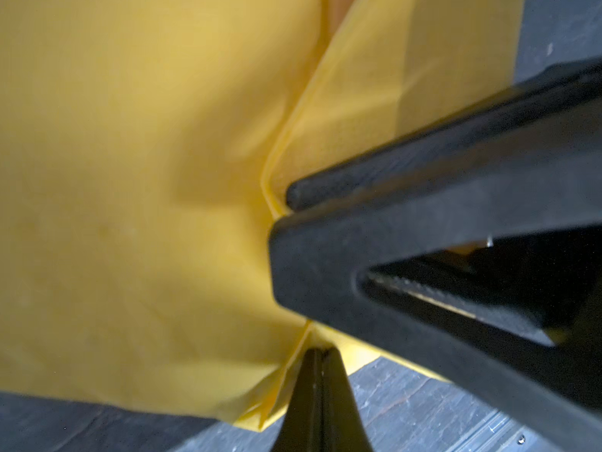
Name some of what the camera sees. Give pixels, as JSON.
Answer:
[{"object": "paper napkin", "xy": [108, 194]}]

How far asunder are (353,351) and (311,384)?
0.030 metres

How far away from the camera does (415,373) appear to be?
132 mm

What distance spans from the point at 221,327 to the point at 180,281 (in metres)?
0.018

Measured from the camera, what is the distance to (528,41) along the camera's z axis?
9.1 centimetres

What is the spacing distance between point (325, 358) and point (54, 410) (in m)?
0.071

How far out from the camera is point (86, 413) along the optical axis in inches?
2.89

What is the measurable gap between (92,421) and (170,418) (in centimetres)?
1.9

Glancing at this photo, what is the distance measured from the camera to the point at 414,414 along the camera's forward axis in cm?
14.6

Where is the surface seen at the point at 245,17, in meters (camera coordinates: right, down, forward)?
(-0.012, -0.042, 0.055)

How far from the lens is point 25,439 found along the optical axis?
7.0cm

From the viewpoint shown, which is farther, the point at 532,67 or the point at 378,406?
the point at 378,406

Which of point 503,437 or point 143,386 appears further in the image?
point 503,437

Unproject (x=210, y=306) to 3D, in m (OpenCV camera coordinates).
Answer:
(-0.024, 0.020, 0.073)

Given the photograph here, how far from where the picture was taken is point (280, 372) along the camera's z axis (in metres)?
0.090

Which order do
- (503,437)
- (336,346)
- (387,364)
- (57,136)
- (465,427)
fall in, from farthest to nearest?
(503,437) → (465,427) → (387,364) → (336,346) → (57,136)

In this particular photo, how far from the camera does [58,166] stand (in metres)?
0.054

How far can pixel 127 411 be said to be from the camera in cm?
7.8
